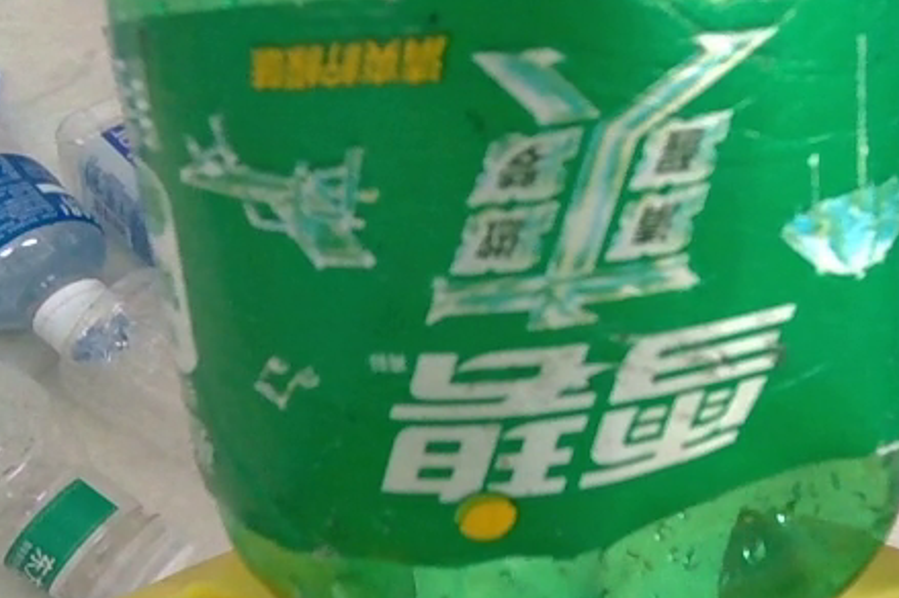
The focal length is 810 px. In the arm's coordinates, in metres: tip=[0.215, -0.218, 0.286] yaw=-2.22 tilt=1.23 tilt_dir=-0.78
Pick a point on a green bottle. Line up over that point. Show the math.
Green bottle: at (525, 66)
Spot straight below the gripper: (568, 558)
Gap right in the image ≈ -0.024 m
Gap up in the image ≈ -0.001 m
Image right, in the arm's axes = (cos(yaw), sin(yaw)) = (cos(-2.22), sin(-2.22)) = (-0.605, -0.797)
Image up, in the arm's axes = (-sin(yaw), cos(yaw)) = (0.797, -0.605)
Move = gap right × image right + gap up × image up = -0.024 × (-0.605, -0.797) + (-0.001) × (0.797, -0.605) = (0.014, 0.020) m
New position = tip + move = (0.215, -0.218) + (0.014, 0.020) = (0.229, -0.198) m
Length of the move = √(0.014² + 0.020²) = 0.024 m
Lined up before moving (within 0.02 m)? 0.024 ≥ 0.02, so no
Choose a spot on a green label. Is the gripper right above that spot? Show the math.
Green label: at (553, 263)
Spot straight below the gripper: (568, 558)
Gap right in the image ≈ -0.020 m
Gap up in the image ≈ -0.007 m, after correcting for the viewing angle (in raw pixels, the point is above the landing spot)
Image right, in the arm's axes = (cos(yaw), sin(yaw)) = (cos(-2.22), sin(-2.22)) = (-0.605, -0.797)
Image up, in the arm's axes = (-sin(yaw), cos(yaw)) = (0.797, -0.605)
Move = gap right × image right + gap up × image up = -0.020 × (-0.605, -0.797) + (-0.007) × (0.797, -0.605) = (0.007, 0.020) m
New position = tip + move = (0.215, -0.218) + (0.007, 0.020) = (0.222, -0.198) m
Length of the move = √(0.007² + 0.020²) = 0.021 m
Lined up (within 0.02 m)? 0.021 ≥ 0.02, so no
